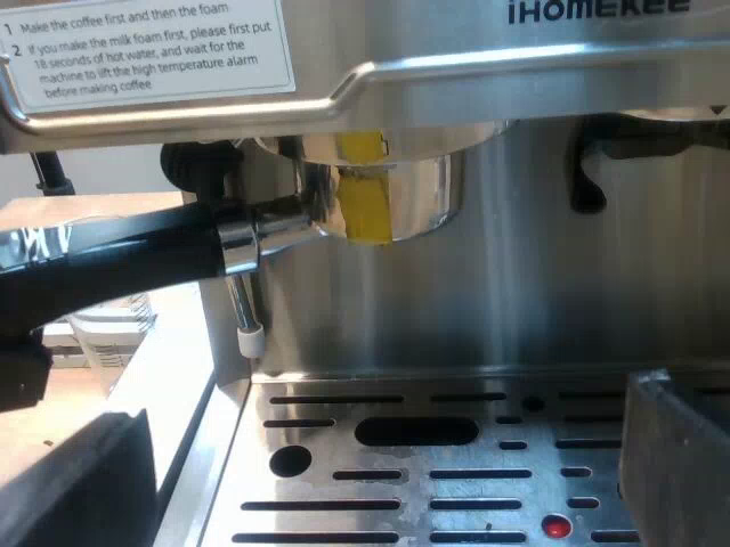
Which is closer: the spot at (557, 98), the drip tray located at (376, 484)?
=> the spot at (557, 98)
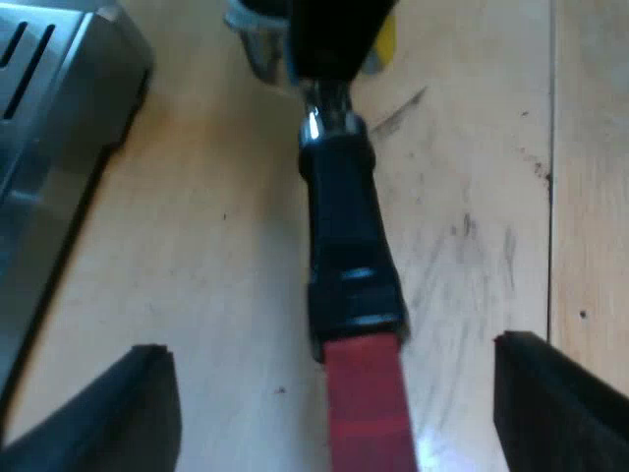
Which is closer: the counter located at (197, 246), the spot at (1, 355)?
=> the spot at (1, 355)
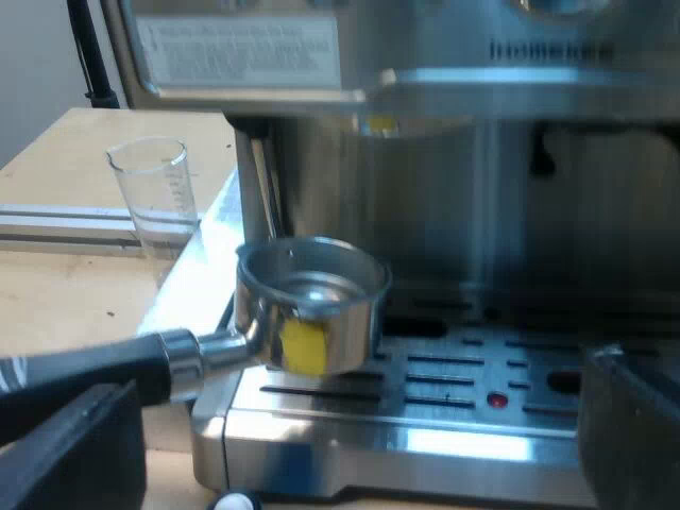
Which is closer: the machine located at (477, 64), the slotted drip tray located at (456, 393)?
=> the machine
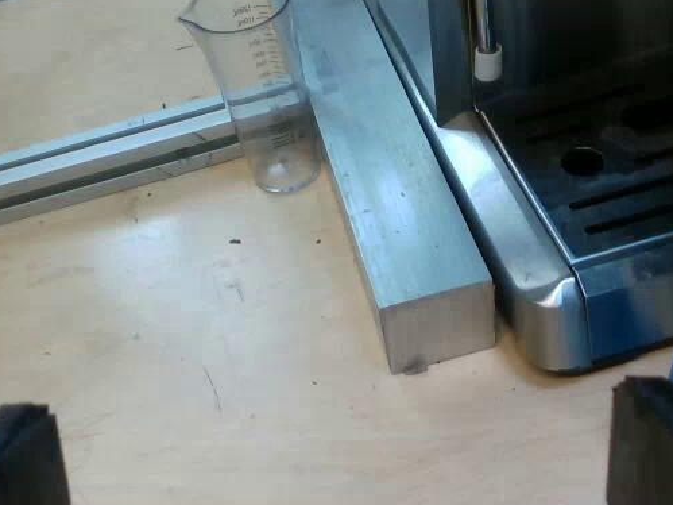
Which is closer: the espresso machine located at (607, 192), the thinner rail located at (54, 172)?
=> the espresso machine
